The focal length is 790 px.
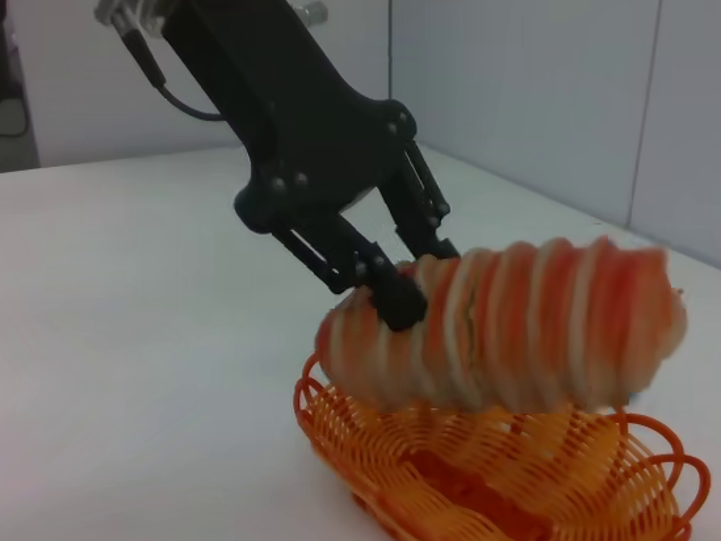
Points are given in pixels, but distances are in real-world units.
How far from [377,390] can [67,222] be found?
470 mm

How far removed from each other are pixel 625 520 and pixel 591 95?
0.443 meters

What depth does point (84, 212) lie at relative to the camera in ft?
2.300

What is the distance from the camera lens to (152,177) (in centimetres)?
80.2

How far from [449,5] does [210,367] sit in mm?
518

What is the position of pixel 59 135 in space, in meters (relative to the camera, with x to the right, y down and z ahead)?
(-0.305, -0.137, 0.830)

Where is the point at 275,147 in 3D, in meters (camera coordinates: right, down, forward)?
(-0.027, -0.039, 0.255)

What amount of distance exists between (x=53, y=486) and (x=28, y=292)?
0.229 meters

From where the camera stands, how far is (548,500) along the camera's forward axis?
30.9 cm

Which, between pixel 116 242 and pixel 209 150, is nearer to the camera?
pixel 116 242

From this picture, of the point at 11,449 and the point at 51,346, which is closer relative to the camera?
the point at 11,449

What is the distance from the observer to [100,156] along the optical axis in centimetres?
85.5

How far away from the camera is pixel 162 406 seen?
40.7 cm

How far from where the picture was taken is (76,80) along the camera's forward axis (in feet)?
2.677

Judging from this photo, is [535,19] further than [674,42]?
Yes

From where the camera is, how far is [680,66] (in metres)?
0.564

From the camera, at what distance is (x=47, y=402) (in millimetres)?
413
